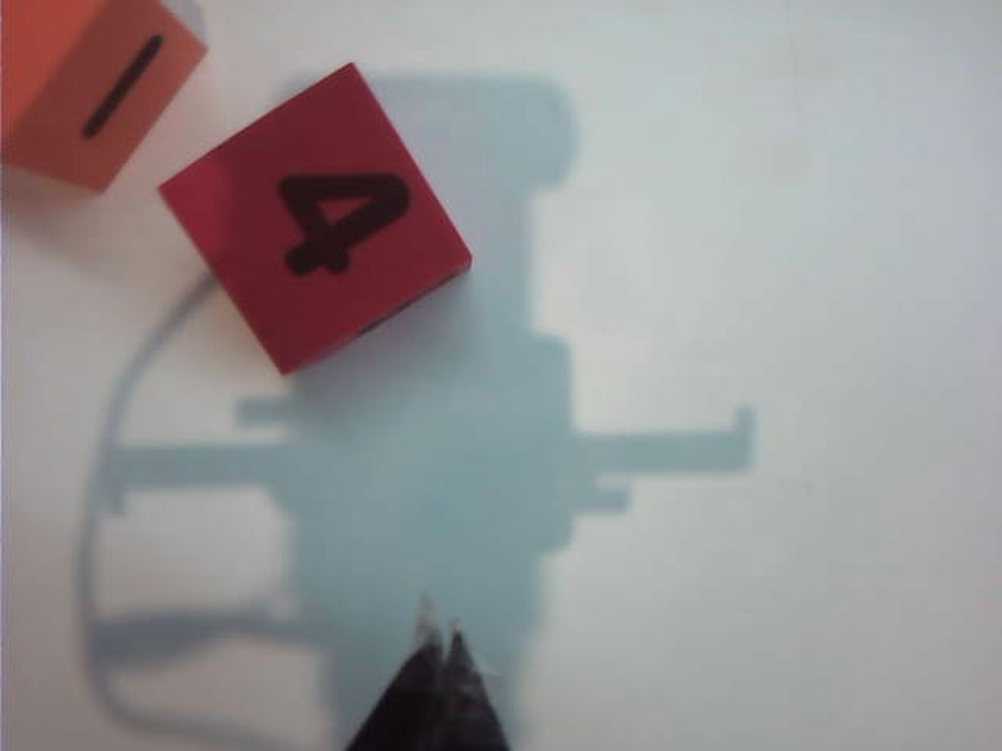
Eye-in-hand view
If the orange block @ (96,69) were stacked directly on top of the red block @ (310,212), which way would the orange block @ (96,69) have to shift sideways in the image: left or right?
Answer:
right
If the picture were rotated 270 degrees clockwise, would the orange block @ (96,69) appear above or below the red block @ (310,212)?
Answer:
below
